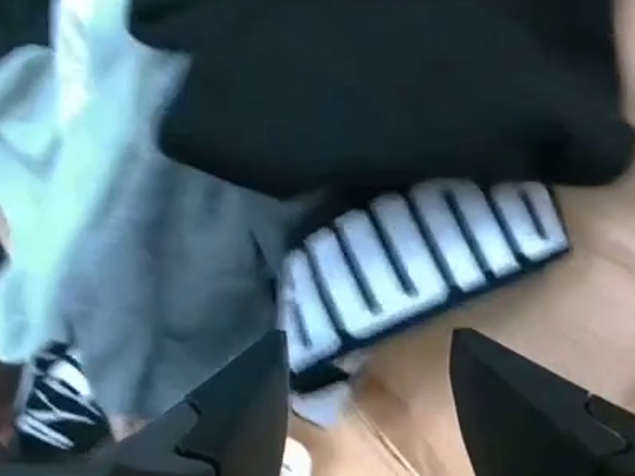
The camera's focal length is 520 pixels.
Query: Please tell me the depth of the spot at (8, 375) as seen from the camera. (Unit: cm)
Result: 51.5 cm
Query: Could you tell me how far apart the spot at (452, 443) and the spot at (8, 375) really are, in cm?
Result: 51.1 cm
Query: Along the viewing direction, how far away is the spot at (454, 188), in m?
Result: 0.113 m
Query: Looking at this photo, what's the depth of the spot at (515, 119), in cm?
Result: 10.7 cm
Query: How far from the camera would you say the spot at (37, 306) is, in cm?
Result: 23.5 cm
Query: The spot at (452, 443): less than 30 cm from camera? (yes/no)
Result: yes
